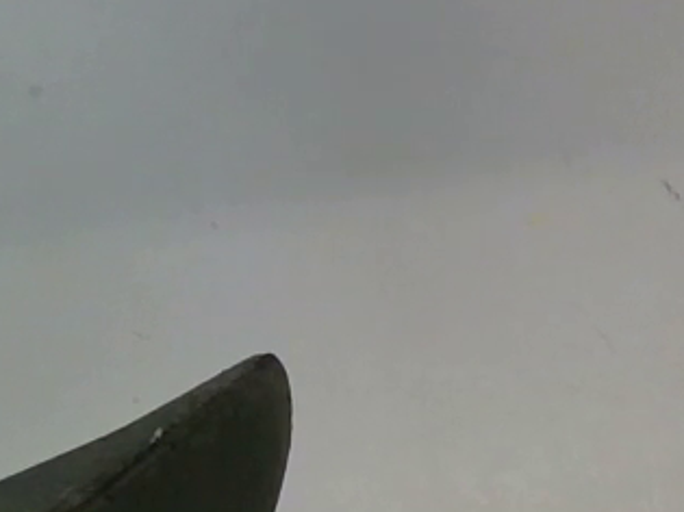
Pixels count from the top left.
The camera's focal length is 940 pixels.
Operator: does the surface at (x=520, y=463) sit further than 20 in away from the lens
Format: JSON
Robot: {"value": false}
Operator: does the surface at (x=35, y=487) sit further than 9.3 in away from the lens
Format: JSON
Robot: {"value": false}
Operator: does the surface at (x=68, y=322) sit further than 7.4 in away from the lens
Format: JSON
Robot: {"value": true}
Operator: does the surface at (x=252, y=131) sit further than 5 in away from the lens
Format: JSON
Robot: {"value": true}
